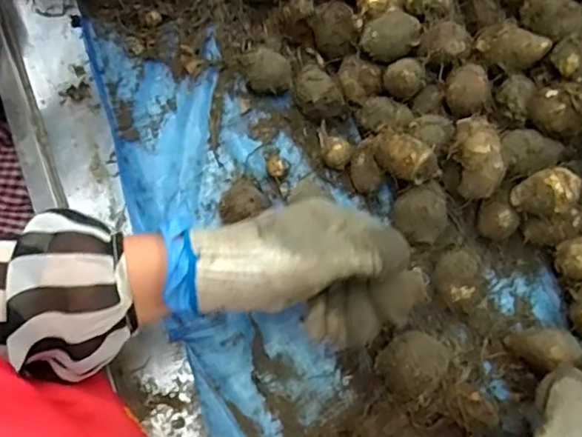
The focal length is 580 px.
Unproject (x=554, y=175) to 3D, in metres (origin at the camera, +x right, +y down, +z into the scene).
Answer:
(0.199, -0.032, 0.437)

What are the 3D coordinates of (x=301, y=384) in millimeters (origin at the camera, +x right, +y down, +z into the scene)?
(8, 129, 451)

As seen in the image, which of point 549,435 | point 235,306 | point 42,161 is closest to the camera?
point 549,435

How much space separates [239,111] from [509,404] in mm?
333

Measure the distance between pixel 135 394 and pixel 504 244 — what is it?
318mm

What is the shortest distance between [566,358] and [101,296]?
329mm

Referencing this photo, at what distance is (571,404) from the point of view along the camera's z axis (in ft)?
1.11

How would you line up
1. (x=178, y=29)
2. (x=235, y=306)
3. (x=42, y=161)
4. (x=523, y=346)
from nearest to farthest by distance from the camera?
(x=235, y=306)
(x=523, y=346)
(x=42, y=161)
(x=178, y=29)

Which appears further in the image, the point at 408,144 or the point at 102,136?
the point at 102,136

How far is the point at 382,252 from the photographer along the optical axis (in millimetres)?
358

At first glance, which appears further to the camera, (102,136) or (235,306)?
(102,136)

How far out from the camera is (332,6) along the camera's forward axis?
51.3cm

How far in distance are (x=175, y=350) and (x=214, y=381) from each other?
0.133 feet

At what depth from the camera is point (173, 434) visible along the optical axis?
443mm

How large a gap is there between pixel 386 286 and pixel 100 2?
403 mm

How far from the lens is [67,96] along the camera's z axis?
542mm

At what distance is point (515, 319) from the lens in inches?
18.20

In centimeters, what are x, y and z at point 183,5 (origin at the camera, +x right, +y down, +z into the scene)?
(-10.4, -20.6, 56.0)

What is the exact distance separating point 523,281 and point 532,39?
19.5 cm

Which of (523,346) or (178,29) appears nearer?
(523,346)

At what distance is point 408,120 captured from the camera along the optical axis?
48.8cm

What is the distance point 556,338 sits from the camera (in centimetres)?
43.1

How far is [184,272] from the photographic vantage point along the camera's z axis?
1.158 ft
